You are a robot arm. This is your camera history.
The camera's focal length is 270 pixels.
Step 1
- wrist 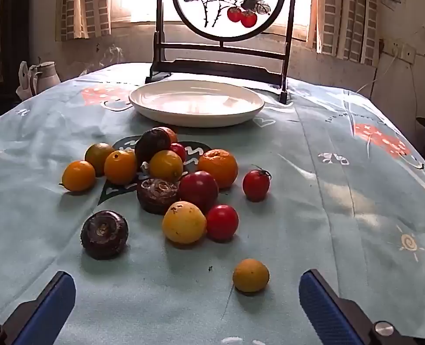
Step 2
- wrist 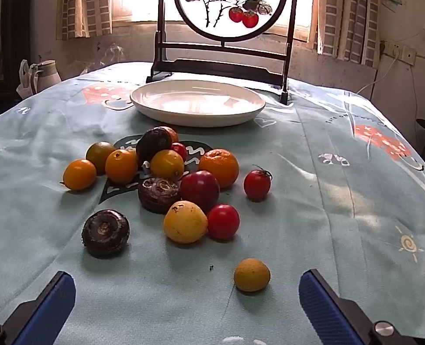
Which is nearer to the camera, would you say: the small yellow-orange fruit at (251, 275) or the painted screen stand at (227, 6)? The small yellow-orange fruit.
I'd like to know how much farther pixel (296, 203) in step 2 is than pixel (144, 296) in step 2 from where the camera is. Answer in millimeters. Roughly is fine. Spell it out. One hundred eight millimetres.
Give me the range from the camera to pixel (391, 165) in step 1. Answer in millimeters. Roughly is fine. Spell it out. Three hundred seventy-eight millimetres.
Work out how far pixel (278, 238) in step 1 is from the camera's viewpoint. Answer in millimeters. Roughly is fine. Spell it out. Two hundred thirty-six millimetres.
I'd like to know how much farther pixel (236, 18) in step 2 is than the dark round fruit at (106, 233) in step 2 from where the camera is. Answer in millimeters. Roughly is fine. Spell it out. Three hundred ninety-eight millimetres.
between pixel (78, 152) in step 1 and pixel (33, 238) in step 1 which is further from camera Pixel (78, 152) in step 1.
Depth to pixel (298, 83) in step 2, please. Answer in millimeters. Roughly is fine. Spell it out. Seven hundred seventy-three millimetres.
